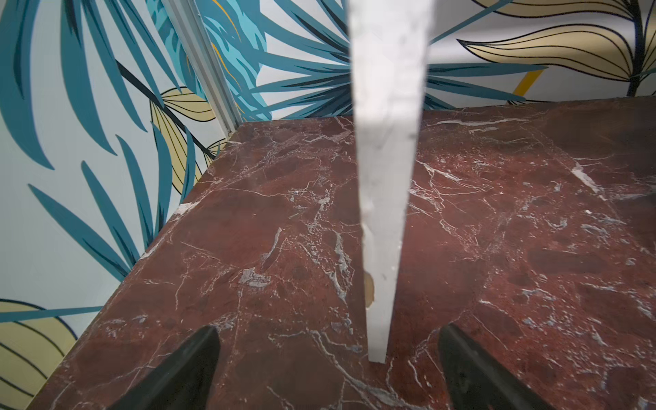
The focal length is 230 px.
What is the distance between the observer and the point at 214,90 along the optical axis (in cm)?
41.5

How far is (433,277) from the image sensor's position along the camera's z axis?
0.191 metres

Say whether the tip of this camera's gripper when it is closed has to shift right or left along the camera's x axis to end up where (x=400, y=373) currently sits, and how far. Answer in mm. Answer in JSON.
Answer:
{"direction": "right", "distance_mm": 48}

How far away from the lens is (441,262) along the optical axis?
199 mm

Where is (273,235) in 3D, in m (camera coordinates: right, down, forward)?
(-0.057, 0.031, 0.245)

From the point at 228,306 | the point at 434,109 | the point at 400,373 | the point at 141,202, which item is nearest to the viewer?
the point at 400,373

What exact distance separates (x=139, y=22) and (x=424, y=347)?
0.477 meters

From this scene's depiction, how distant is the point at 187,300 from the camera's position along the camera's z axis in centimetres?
20.9

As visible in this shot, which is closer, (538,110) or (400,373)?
(400,373)

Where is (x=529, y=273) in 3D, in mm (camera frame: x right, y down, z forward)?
(161, 52, 183)

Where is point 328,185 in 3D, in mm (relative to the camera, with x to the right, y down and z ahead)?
(2, -22, 285)

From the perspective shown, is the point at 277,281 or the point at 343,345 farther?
the point at 277,281

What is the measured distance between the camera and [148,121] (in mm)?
321

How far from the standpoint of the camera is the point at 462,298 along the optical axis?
17.7cm

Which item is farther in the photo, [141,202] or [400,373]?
[141,202]

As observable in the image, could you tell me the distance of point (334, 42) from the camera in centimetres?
36.2

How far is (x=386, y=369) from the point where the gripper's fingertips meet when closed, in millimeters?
89

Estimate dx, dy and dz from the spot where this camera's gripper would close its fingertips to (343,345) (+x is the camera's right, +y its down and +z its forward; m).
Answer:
(0.012, 0.046, 0.072)

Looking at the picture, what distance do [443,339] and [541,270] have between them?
0.537ft

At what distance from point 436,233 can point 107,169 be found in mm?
375

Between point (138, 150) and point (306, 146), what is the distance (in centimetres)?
22.7

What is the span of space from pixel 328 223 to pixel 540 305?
0.179 meters

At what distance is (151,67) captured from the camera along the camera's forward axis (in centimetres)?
32.5

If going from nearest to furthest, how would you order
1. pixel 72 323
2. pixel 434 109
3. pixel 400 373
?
1. pixel 400 373
2. pixel 72 323
3. pixel 434 109

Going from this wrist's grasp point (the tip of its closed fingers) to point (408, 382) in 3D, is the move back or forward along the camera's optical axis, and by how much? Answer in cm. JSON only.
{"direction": "forward", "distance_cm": 5.3}

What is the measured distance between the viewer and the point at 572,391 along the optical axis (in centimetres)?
13.5

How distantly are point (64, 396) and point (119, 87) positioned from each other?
11.81 inches
